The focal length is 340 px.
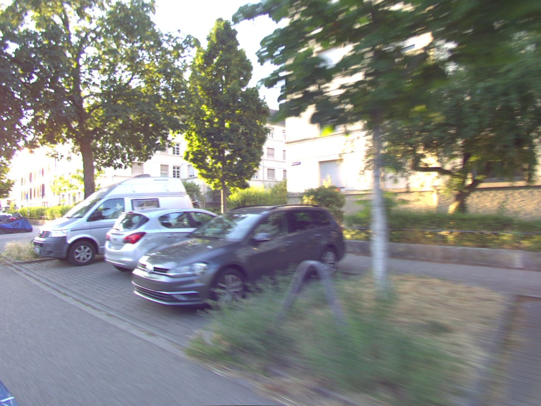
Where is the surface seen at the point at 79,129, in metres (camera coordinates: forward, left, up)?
(12.31, 7.22, 2.71)

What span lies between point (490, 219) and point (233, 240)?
6089 mm

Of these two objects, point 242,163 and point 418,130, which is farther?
point 242,163

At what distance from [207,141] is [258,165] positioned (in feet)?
12.8

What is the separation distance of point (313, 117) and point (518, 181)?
11.7 metres

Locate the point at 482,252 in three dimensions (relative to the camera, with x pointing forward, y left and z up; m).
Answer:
(7.78, -4.65, -1.06)

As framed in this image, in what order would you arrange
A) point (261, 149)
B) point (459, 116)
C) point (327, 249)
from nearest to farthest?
point (327, 249), point (459, 116), point (261, 149)

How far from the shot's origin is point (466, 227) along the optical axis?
8.19 m

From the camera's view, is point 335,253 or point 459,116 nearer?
point 335,253

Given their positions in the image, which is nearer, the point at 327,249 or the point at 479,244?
the point at 327,249

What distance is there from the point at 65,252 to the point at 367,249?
26.7 feet

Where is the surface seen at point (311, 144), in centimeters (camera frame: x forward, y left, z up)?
(1917, -230, 322)

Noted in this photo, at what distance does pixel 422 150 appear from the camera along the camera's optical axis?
9.37 meters

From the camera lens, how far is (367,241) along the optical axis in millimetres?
9639

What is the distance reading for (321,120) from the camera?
4.25 metres

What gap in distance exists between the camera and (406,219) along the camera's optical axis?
9014 mm

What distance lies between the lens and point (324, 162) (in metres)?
18.9

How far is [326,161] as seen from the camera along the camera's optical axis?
1877cm

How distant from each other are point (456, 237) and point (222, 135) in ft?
36.5

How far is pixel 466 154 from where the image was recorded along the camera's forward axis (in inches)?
353

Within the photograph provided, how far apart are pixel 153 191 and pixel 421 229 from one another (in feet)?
25.6

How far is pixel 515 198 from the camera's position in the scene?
41.5 ft

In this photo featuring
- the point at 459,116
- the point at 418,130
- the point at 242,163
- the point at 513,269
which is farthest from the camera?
the point at 242,163
